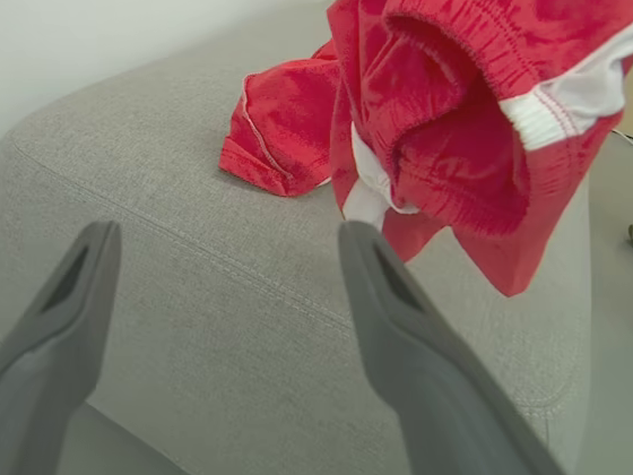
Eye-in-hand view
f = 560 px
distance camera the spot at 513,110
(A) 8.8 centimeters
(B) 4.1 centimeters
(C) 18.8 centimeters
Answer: (C)
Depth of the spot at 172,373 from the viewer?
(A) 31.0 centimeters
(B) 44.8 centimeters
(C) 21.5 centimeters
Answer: (B)
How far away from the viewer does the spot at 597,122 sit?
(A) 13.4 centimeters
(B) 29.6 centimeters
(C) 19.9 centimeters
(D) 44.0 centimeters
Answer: (C)
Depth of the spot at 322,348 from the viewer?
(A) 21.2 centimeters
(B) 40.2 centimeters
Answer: (B)
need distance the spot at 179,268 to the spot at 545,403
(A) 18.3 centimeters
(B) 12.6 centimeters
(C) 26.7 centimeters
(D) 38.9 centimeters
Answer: (C)
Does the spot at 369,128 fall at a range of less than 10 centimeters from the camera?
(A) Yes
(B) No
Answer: (B)
